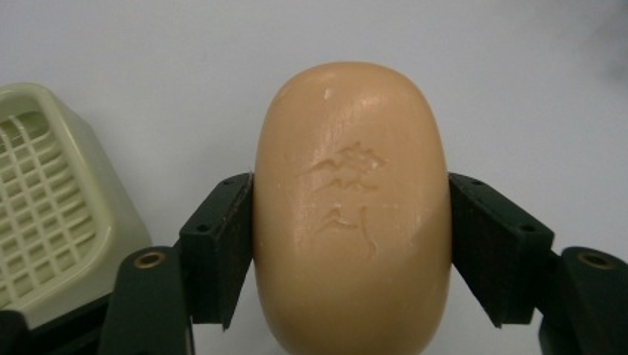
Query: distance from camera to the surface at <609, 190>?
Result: Around 17.8 cm.
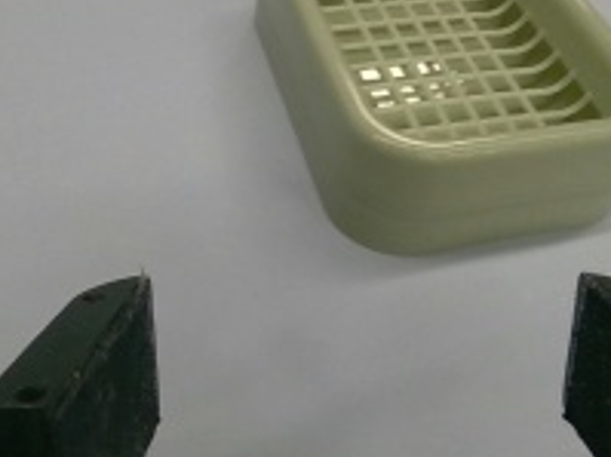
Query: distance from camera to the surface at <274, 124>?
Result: Around 20.2 cm.
